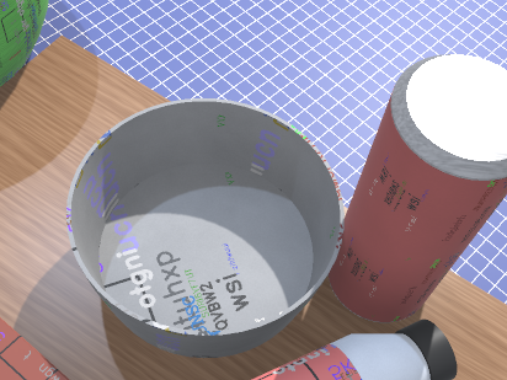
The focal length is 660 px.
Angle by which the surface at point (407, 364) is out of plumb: 65°
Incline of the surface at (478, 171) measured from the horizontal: 45°
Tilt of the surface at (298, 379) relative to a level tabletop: 27°
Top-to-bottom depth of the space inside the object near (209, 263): 0.043 metres
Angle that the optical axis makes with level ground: 57°
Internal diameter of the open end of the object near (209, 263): 0.116 metres
